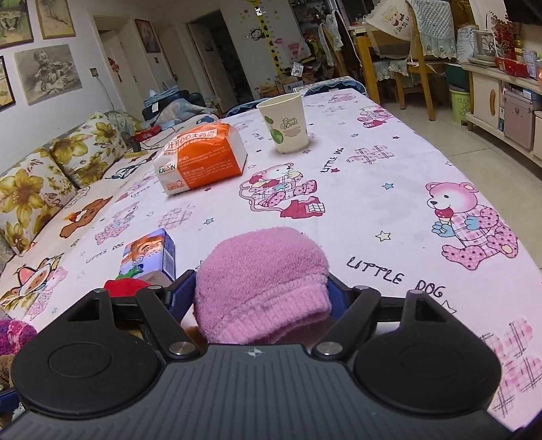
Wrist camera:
The small blue tissue packet at (149, 254) closer than 50 cm to the lens? Yes.
The table at (389, 189) closer than 10 cm to the lens? No.
The paper cup at (286, 124) closer than 10 cm to the lens? No.
